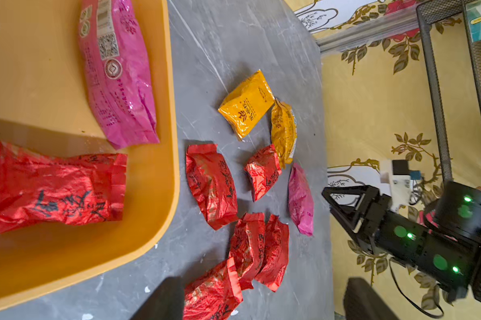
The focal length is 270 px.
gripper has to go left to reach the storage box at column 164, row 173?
yes
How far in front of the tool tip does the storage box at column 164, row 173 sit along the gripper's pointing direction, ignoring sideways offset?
~5.4 in
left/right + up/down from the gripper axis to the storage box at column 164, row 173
left: 3.3 in; down: 1.7 in
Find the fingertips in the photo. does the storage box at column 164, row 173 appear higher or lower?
higher
